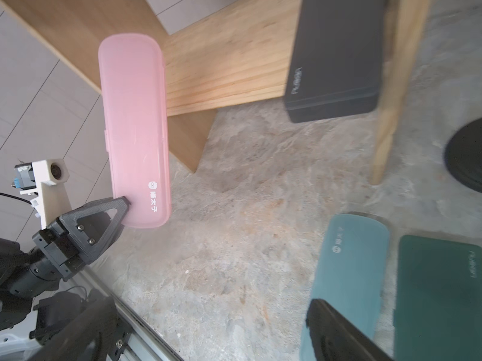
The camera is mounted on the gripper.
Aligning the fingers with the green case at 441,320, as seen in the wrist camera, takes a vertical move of 0.136 m down.
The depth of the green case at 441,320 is 0.229 m.
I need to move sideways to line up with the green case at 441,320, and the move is 0.260 m right.
